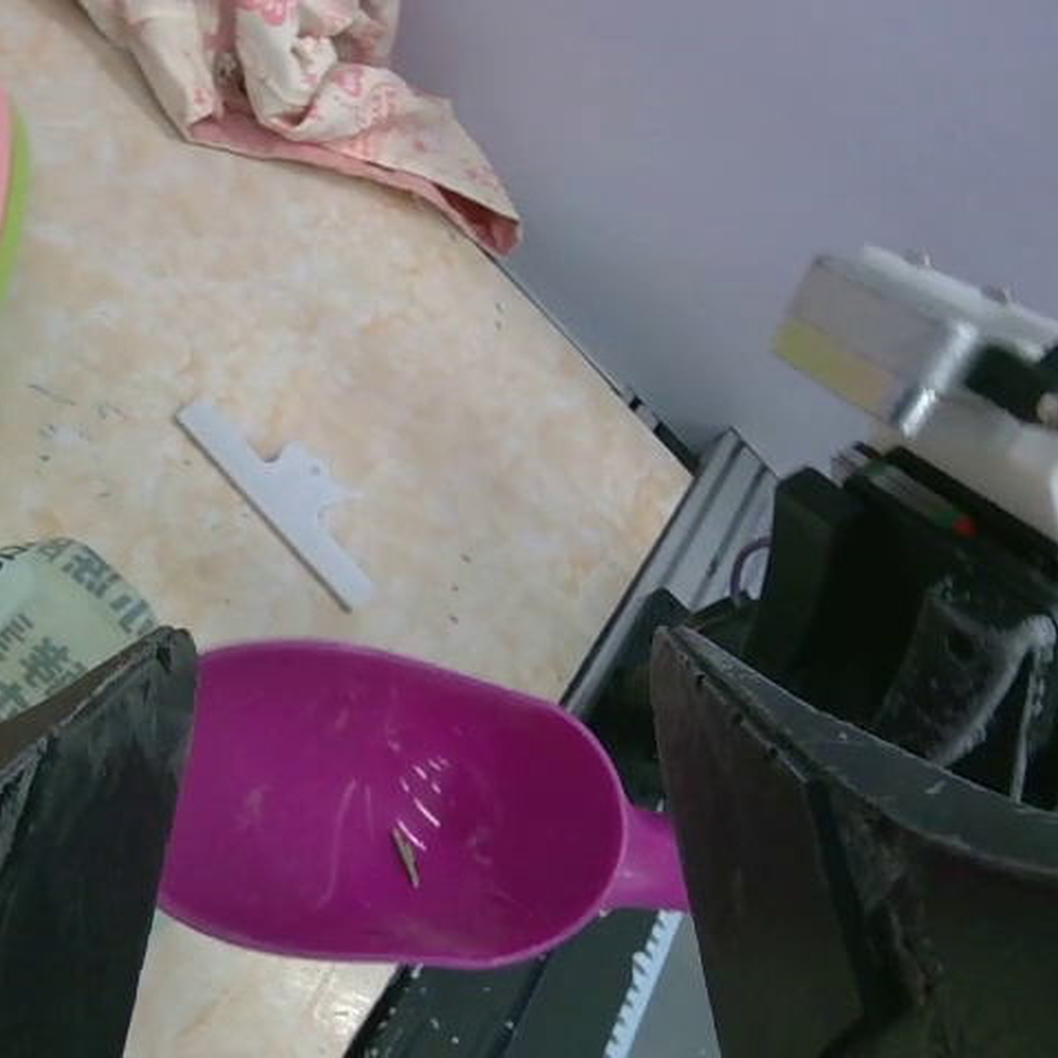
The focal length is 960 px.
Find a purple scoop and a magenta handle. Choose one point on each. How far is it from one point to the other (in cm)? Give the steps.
Purple scoop: at (408, 827), depth ~ 20.7 cm
Magenta handle: at (649, 876), depth ~ 22.2 cm
Offset across the image ~ 5.8 cm
Depth offset = 22.2 - 20.7 = 1.5 cm
Total distance = sqrt(offset across the image**2 + depth offset**2) = sqrt(5.8**2 + 1.5**2) = 6.0 cm
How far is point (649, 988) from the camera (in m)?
0.533
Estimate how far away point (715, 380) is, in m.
0.810
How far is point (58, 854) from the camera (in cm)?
9.4
